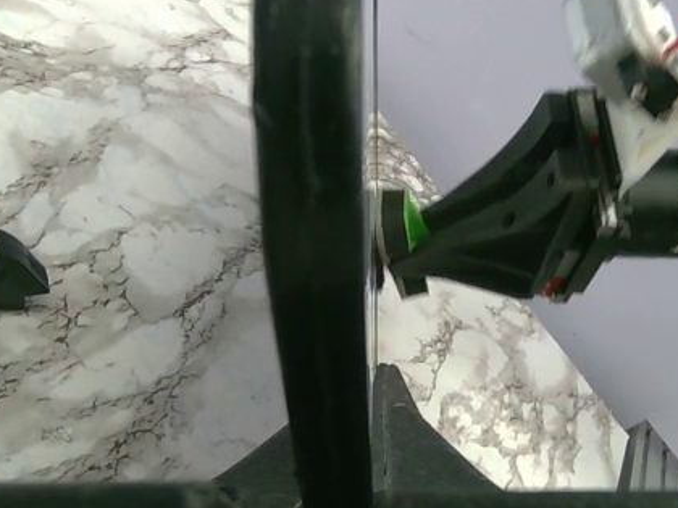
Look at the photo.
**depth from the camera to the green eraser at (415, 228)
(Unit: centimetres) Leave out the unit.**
33

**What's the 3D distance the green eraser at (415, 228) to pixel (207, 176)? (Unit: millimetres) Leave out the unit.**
147

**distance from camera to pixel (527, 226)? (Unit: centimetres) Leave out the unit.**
29

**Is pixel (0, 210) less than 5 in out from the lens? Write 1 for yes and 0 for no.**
0

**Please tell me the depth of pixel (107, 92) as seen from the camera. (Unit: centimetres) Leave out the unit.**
39

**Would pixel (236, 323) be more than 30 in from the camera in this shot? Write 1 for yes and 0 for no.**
0

